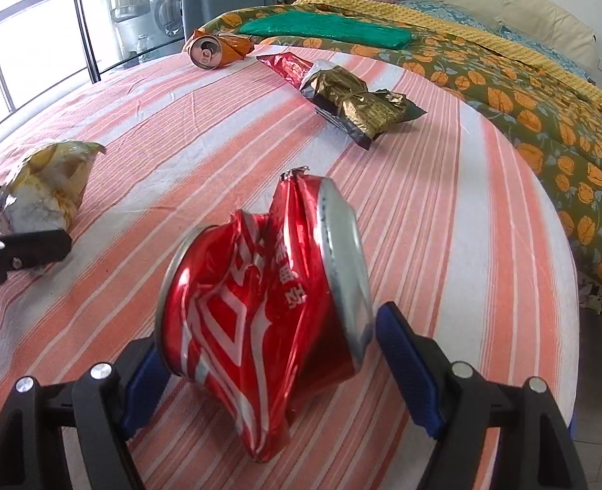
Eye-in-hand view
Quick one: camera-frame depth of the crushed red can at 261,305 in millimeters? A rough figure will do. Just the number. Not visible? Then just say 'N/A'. 80
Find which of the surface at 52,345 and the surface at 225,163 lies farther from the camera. surface at 225,163
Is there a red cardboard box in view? no
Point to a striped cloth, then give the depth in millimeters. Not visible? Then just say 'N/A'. 448,219, 160 millimeters
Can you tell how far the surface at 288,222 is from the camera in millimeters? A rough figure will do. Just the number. 84
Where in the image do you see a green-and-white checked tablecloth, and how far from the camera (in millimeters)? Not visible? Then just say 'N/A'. N/A
